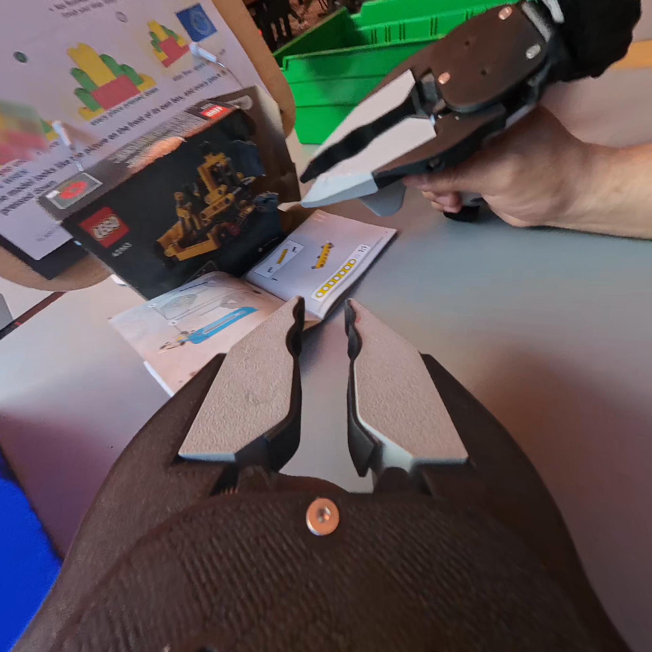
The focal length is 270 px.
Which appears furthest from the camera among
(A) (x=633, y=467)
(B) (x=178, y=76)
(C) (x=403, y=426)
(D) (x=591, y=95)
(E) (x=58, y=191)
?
(D) (x=591, y=95)

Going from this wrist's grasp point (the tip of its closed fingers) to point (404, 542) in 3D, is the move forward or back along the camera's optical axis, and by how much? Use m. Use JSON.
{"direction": "back", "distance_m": 0.106}

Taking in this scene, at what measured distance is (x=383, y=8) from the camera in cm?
40.0

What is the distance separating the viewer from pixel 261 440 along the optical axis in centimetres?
6.7

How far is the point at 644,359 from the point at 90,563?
254 mm

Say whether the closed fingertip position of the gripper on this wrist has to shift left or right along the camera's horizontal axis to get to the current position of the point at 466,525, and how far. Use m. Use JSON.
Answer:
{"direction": "right", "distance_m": 0.025}

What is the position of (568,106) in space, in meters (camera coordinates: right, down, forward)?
(0.286, -0.258, 0.322)

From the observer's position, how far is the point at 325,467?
0.166 m

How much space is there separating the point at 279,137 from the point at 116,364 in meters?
0.252

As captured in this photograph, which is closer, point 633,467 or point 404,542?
point 404,542

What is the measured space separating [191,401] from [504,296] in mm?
217

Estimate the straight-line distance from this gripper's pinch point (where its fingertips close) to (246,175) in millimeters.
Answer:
148

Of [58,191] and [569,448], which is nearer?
[569,448]

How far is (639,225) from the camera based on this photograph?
0.191 m

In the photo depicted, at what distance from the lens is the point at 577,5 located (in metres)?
0.122

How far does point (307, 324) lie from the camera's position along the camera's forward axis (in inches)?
8.30

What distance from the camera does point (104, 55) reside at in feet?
0.736

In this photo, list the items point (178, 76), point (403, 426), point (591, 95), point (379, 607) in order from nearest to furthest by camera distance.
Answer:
point (379, 607), point (403, 426), point (178, 76), point (591, 95)

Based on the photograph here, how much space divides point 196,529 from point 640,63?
1.986ft

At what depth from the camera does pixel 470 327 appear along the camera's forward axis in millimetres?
196

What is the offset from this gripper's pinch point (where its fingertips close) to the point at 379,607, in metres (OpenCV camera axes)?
(0.008, 0.056, -0.112)

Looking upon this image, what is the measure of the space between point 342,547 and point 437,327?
178 millimetres

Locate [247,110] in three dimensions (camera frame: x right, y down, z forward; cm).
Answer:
(-6.7, -18.3, 23.2)

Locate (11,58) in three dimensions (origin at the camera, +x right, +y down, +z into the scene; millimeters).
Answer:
(-224, -191, 195)

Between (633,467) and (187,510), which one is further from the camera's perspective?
(633,467)

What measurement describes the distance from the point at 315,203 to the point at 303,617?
218 millimetres

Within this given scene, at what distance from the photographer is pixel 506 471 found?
0.061m
